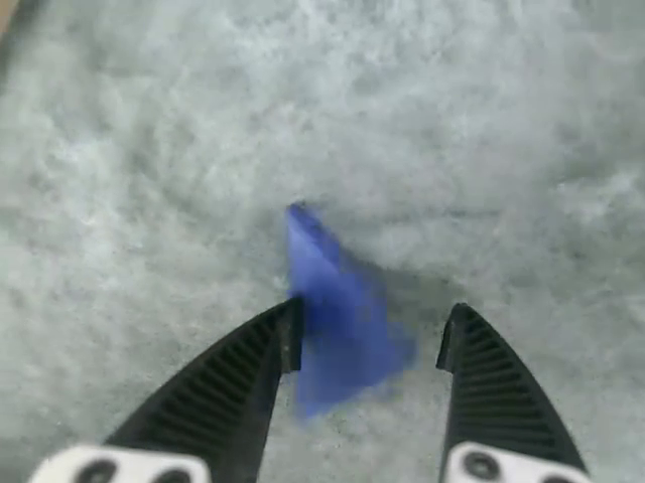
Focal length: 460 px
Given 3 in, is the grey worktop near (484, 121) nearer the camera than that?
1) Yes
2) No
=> 2
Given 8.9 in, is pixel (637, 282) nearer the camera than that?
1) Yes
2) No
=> 1
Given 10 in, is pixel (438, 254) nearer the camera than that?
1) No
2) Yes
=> 2
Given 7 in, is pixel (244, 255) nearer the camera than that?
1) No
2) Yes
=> 2
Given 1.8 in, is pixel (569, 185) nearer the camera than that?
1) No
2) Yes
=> 1
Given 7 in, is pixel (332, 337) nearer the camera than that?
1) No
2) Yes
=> 2
